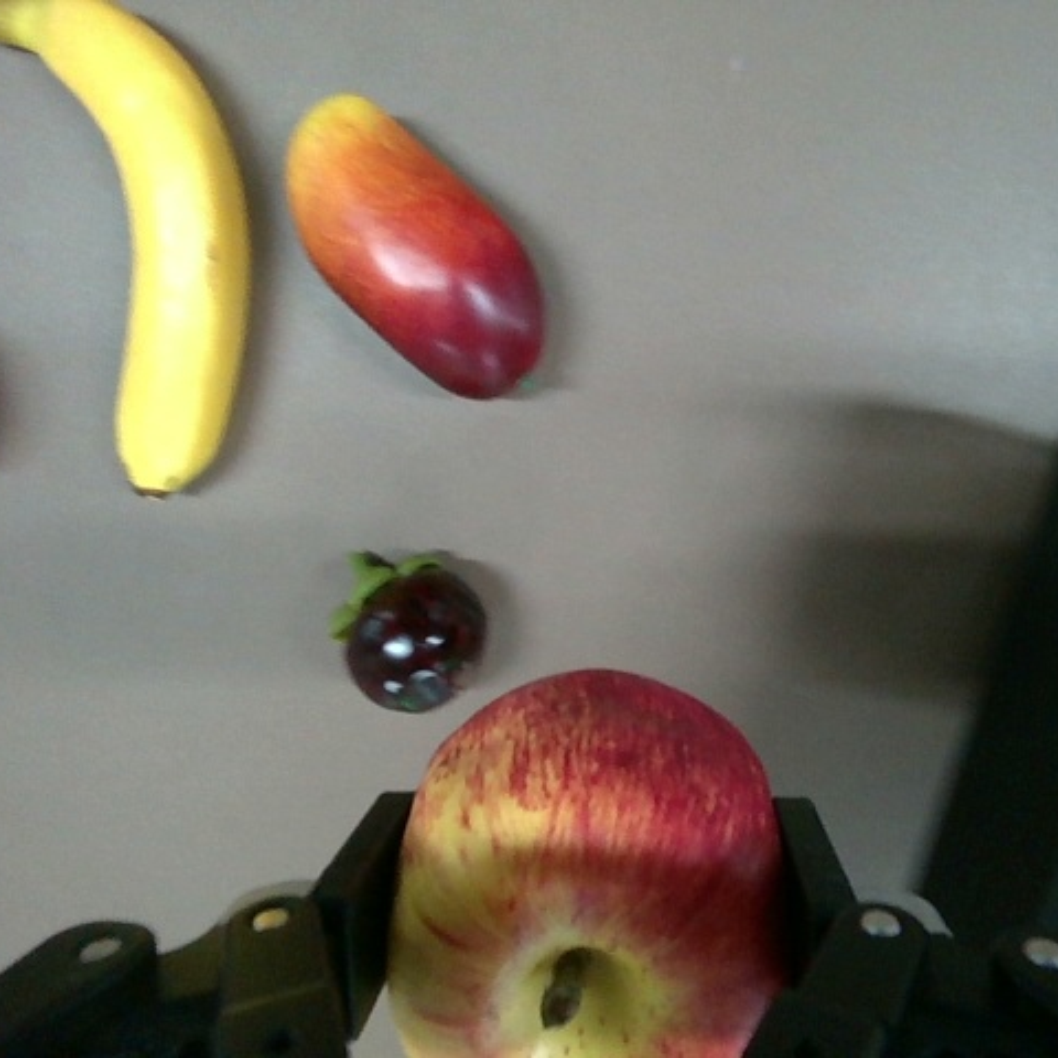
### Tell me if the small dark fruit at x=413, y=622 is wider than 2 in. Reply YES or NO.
YES

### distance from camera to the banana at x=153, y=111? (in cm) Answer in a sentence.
The distance from the camera to the banana at x=153, y=111 is 30 cm.

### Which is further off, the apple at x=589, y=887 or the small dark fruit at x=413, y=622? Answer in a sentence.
Of the pair the apple at x=589, y=887 and the small dark fruit at x=413, y=622, the one farther out is the small dark fruit.

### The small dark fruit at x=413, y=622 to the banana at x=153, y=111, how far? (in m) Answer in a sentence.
The small dark fruit at x=413, y=622 and the banana at x=153, y=111 sit about 0.21 m from each other.

